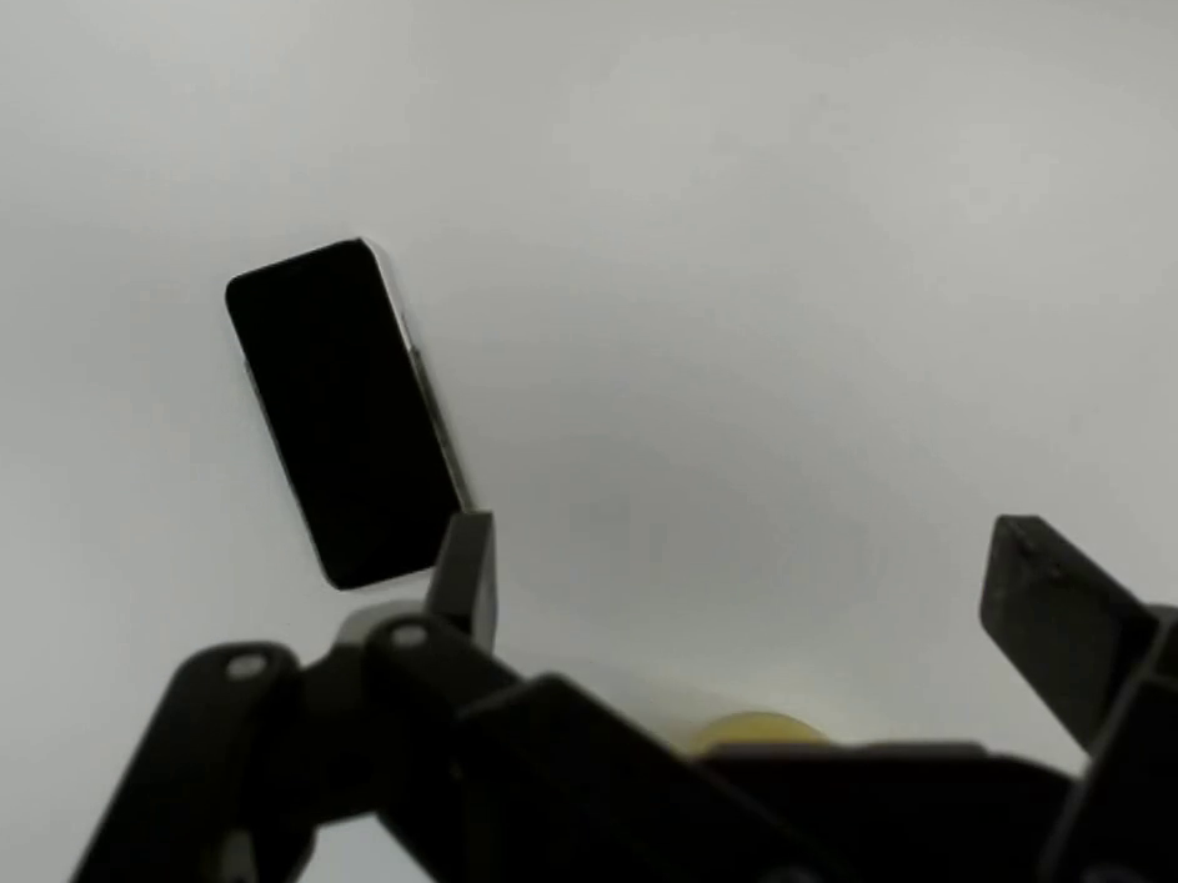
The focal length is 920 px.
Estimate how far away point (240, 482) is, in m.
0.421
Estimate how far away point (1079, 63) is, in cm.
35.5
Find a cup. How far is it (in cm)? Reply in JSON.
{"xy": [756, 730], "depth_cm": 40.8}
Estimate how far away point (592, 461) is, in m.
0.401
